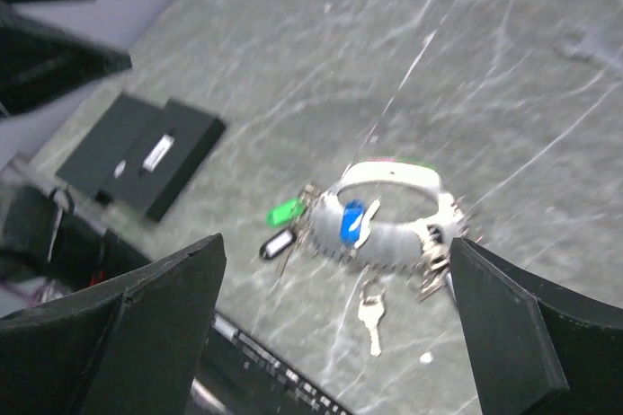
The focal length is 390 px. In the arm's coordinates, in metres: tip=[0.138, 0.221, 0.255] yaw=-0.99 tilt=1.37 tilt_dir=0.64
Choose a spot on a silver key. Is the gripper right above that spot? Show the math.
Silver key: at (372, 303)
Going straight down, the gripper lands at: (422, 337)
Gap right in the image ~ -0.045 m
Gap up in the image ~ 0.034 m
Image right, in the arm's axes = (cos(yaw), sin(yaw)) = (cos(-0.99), sin(-0.99)) = (0.549, -0.836)
Image up, in the arm's axes = (-sin(yaw), cos(yaw)) = (0.836, 0.549)
Move = gap right * image right + gap up * image up = -0.045 * (0.549, -0.836) + 0.034 * (0.836, 0.549) = (0.004, 0.056) m
Target = tip + move = (0.138, 0.221) + (0.004, 0.056) = (0.142, 0.277) m
Length of the move = sqrt(0.004**2 + 0.056**2) = 0.056 m
Lined up (within 0.02 m)? 0.056 >= 0.02, so no
